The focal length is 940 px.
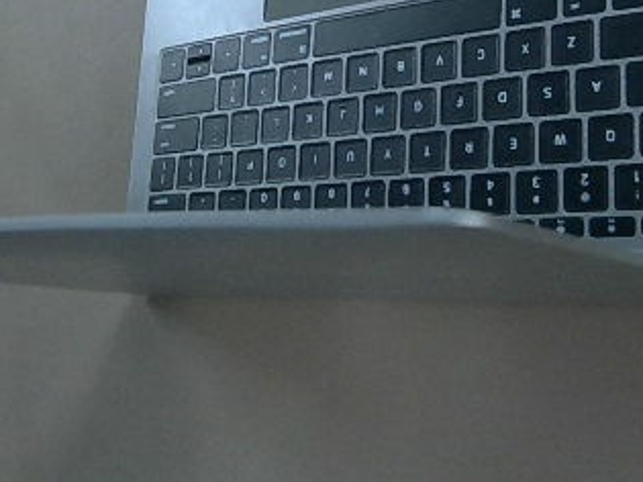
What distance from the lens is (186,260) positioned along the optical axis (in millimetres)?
248

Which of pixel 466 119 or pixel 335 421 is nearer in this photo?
pixel 466 119

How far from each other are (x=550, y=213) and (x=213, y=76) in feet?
0.623

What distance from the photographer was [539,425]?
34.9 centimetres

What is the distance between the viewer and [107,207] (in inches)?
19.79

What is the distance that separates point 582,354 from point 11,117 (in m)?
0.373

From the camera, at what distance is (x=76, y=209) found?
517 millimetres

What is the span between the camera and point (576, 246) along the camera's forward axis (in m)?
0.168

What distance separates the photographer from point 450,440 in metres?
0.370

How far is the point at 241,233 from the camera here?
17.4 cm

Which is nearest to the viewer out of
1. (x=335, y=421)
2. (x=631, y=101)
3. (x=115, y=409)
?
(x=631, y=101)

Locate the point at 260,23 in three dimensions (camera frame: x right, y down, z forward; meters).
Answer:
(-0.029, -0.103, 0.440)

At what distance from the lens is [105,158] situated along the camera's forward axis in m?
0.508

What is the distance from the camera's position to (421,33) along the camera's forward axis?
0.384 m

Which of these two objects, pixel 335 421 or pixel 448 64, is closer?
pixel 448 64

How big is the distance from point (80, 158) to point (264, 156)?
0.140 m

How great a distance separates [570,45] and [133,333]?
259 mm

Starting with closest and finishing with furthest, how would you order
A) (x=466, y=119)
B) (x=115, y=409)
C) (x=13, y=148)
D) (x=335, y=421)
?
(x=466, y=119) < (x=335, y=421) < (x=115, y=409) < (x=13, y=148)

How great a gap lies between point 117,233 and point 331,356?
22.8 centimetres

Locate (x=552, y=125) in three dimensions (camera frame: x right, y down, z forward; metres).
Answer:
(0.086, -0.043, 0.346)

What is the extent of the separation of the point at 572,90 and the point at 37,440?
33.6 cm

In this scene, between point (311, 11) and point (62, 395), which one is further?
point (62, 395)

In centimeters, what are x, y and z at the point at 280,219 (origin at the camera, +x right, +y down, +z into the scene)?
(-0.7, -0.4, 15.6)
